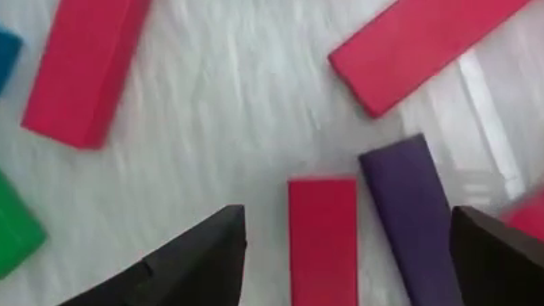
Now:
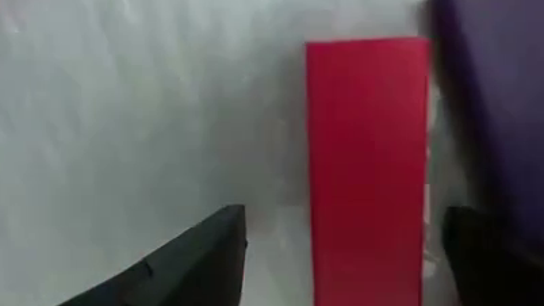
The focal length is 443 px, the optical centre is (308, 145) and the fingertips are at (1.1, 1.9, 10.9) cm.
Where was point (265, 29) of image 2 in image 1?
[267, 171]
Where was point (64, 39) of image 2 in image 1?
[151, 173]
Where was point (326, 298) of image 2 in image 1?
out of view
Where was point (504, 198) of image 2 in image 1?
[404, 275]
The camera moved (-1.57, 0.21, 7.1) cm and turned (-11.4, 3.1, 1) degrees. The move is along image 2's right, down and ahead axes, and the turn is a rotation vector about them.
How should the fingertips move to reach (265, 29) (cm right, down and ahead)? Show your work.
In image 1: (267, 171)
Lens distortion: small
Without the rotation = (267, 171) rotated by (11.4, -3.1, -1) degrees = (242, 83)
Parallax in y = 83 - 29 = 54 px
Pixels from centre = 83 - 145 = -62 px
Depth = (focal length * move down - pixels from centre * move ahead) / parallax = (443 * 0.21 - (-62) * 7.1) / 54 = (93.03 - (-440.2)) / 54 = 533.23 / 54 = 9.9 cm
Right of the camera = (x - centre x) * depth / focal length = (265 - 308) * 9.9 / 443 = -1.0 cm
Down from the camera = (y - centre y) * depth / focal length = (29 - 145) * 9.9 / 443 = -2.6 cm
From the fingertips = (right, down, depth) - fingertips = (-1.0, -2.6, 9.9) - (1.1, 1.9, 10.9) = (-2.1, -4.5, -1.0) cm
Would closing now pinch that exact spot? no
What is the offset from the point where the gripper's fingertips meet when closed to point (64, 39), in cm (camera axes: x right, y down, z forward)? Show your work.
In image 1: (151, 173)
Lens distortion: small
Without the rotation = (151, 173) rotated by (11.4, -3.1, -1) degrees = (122, 87)
Parallax in x = 122 - 64 = 58 px
Pixels from centre = 122 - 308 = -186 px
Depth = (focal length * move right - pixels from centre * move ahead) / parallax = (443 * (-1.57) - (-186) * 7.1) / 58 = (-695.51 - (-1320.6)) / 58 = 625.09 / 58 = 10.8 cm
Right of the camera = (x - centre x) * depth / focal length = (64 - 308) * 10.8 / 443 = -5.9 cm
Down from the camera = (y - centre y) * depth / focal length = (39 - 145) * 10.8 / 443 = -2.6 cm
From the fingertips = (right, down, depth) - fingertips = (-5.9, -2.6, 10.8) - (1.1, 1.9, 10.9) = (-7.0, -4.5, -0.1) cm
Would closing now pinch that exact spot? no
